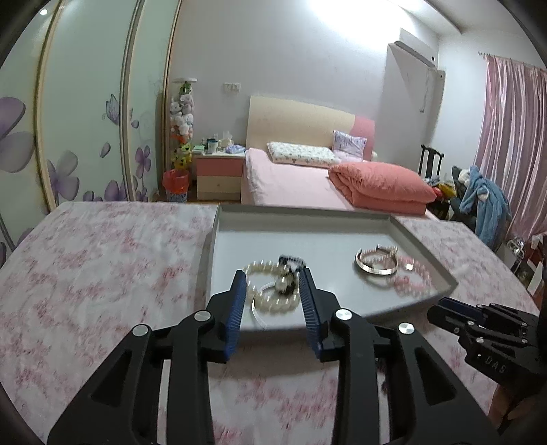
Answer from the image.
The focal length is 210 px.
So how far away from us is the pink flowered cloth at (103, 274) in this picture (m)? 0.19 meters
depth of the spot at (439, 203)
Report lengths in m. 1.81 meters
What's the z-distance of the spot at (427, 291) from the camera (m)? 0.23 meters
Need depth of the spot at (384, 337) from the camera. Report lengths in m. 0.07 meters
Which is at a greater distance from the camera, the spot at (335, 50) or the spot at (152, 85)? The spot at (335, 50)
